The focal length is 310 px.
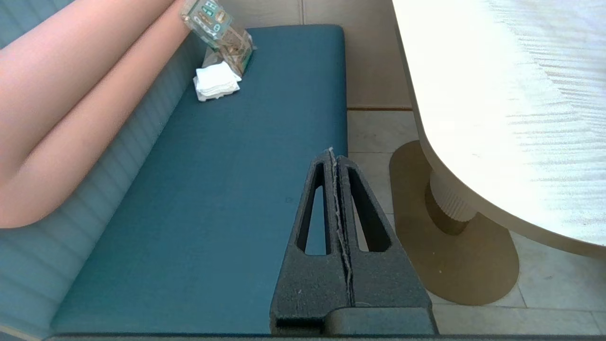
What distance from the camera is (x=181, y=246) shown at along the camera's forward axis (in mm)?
614

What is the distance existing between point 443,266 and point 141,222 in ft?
2.946

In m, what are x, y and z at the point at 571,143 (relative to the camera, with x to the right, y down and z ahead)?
(0.296, -0.033, 0.336)

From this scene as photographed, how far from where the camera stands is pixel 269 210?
2.166 feet

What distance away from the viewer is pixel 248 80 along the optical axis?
1014 mm

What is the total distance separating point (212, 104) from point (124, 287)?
564mm

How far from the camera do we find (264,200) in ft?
2.227

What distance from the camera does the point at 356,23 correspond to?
1.331 metres

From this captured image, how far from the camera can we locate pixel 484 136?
1.150 feet

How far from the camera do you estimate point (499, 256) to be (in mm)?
1004

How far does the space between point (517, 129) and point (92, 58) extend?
711 millimetres

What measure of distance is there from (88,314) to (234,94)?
26.60 inches

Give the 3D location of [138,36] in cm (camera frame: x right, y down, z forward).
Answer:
(-39.0, -32.3, 72.2)

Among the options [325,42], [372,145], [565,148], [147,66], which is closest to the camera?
[565,148]

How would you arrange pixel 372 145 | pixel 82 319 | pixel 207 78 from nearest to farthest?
pixel 82 319, pixel 207 78, pixel 372 145

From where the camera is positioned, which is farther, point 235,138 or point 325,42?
point 325,42

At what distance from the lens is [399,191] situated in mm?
1201

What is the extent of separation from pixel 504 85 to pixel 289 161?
46.4 cm

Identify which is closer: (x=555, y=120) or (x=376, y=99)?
(x=555, y=120)

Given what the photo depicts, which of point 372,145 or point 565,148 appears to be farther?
point 372,145

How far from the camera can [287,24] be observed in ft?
4.339

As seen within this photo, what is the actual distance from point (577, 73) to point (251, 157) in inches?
24.65

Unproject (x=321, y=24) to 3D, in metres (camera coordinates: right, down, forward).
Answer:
(0.077, -0.626, 1.292)
